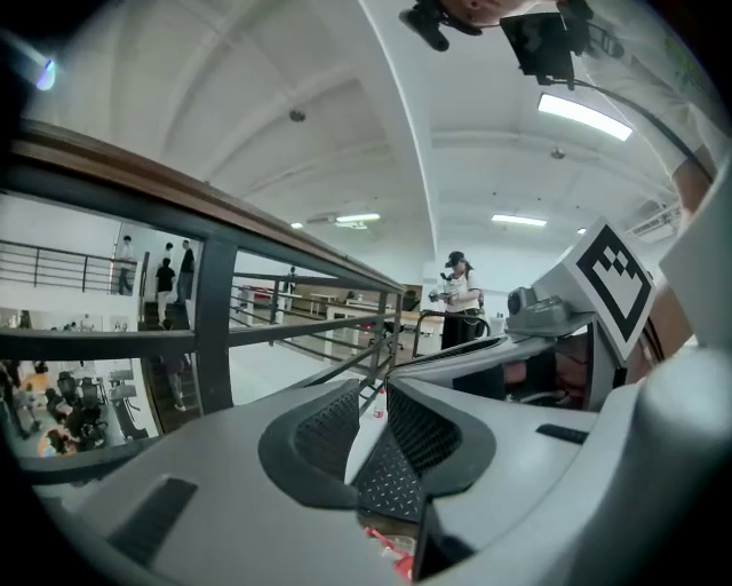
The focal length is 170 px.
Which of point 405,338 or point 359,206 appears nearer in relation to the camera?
point 405,338

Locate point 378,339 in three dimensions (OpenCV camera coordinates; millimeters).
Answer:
(40, 391, 1438)

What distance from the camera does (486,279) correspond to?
4306 mm

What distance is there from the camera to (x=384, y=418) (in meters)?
0.970

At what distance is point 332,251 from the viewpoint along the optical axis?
49.1cm

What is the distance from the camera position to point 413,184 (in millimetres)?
1715

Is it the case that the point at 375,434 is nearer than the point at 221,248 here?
No

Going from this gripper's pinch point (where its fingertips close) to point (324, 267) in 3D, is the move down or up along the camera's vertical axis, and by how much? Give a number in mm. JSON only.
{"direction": "up", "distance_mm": 128}

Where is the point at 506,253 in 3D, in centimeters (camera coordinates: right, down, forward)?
(371.0, -111.5, 409.1)

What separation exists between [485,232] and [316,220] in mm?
4899

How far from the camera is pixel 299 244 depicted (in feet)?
1.214

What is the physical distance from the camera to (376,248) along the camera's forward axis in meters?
5.611

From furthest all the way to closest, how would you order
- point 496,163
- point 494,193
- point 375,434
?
1. point 494,193
2. point 496,163
3. point 375,434

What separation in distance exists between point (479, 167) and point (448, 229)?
2229 millimetres

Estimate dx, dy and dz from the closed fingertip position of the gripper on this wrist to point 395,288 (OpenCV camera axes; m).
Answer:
(0.144, -0.083, 1.083)

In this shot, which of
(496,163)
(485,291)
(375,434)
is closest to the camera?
(375,434)

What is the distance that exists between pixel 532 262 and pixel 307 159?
6223mm

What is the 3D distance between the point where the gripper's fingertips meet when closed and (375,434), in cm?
103.2

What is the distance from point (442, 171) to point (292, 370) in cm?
411.5

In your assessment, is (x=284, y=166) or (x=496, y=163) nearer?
(x=496, y=163)

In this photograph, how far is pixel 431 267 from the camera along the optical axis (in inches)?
189.29

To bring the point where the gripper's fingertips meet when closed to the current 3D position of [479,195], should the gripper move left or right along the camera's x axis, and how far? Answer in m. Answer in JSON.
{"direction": "right", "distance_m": 2.389}

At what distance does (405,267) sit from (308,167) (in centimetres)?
372.8

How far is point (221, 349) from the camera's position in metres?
0.228

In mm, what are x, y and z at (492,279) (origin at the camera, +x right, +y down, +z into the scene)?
(3292, -374, 4243)

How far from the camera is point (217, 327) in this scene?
0.224 m

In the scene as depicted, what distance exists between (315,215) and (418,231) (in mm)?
3402
